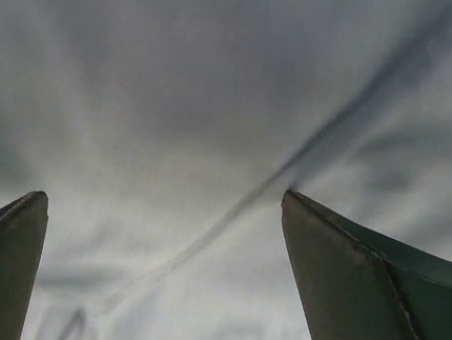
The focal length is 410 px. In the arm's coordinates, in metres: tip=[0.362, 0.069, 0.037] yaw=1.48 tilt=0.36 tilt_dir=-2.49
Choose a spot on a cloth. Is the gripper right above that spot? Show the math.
Cloth: at (160, 60)
Spot straight below the gripper: (178, 164)
Gap right in the picture ~ -0.006 m
Gap up in the picture ~ 0.045 m
Picture right, in the arm's axes = (cos(yaw), sin(yaw)) = (cos(1.48), sin(1.48)) = (0.091, 0.996)
Picture up, in the arm's axes = (-sin(yaw), cos(yaw)) = (-0.996, 0.091)
Move = gap right * picture right + gap up * picture up = -0.006 * (0.091, 0.996) + 0.045 * (-0.996, 0.091) = (-0.045, -0.002) m
Goal = tip + move = (0.362, 0.069) + (-0.045, -0.002) = (0.317, 0.067) m
Distance to move = sqrt((-0.045)**2 + (-0.002)**2) = 0.045 m
Lined up (within 0.02 m)? 0.045 >= 0.02, so no
